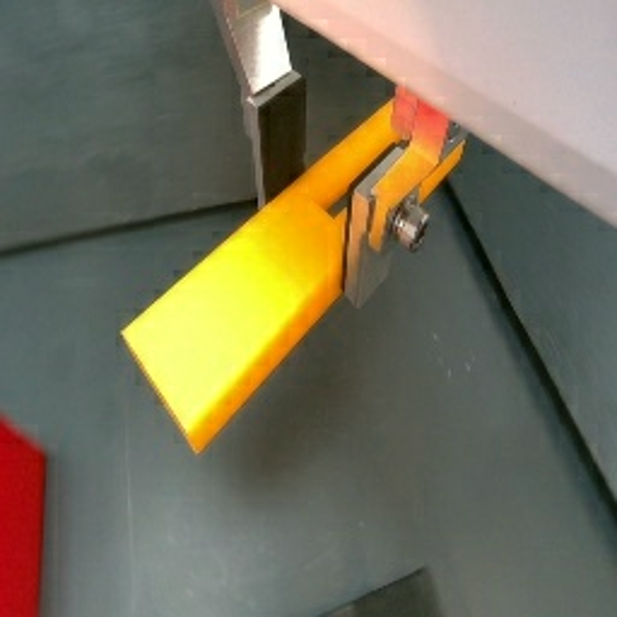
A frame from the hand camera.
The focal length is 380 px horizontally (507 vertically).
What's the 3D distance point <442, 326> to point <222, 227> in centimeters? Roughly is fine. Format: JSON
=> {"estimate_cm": 16}
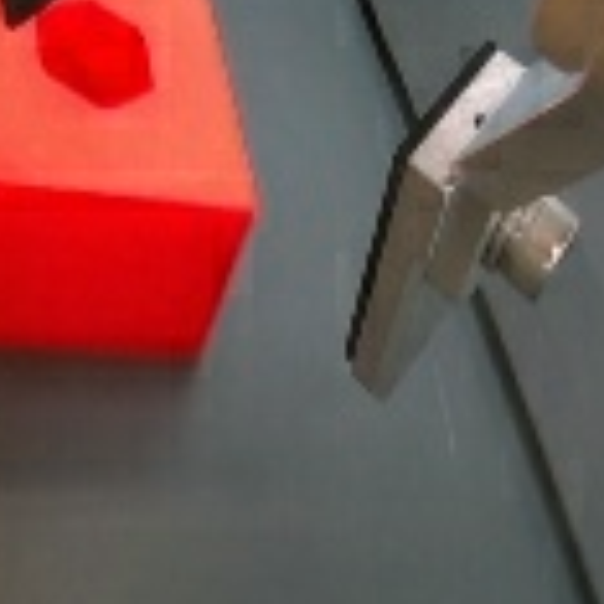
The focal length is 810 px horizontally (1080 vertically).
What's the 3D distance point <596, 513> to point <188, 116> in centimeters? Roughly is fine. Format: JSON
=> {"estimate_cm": 16}
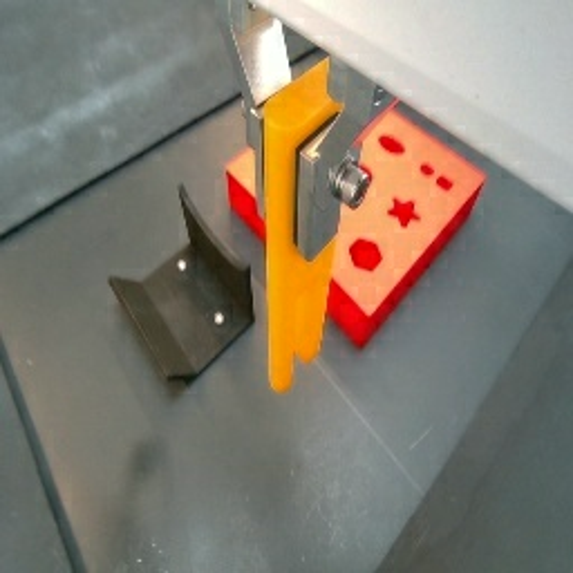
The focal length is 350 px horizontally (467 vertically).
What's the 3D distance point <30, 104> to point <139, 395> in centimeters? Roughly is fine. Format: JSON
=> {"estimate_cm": 34}
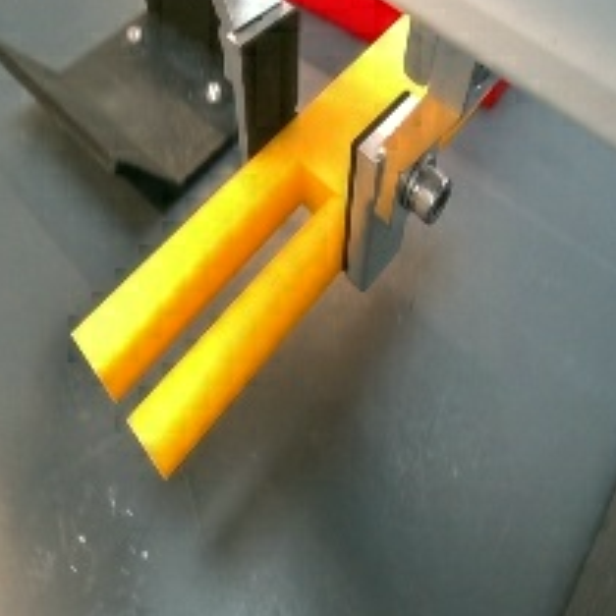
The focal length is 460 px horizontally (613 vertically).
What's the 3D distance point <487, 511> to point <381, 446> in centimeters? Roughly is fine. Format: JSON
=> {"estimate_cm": 4}
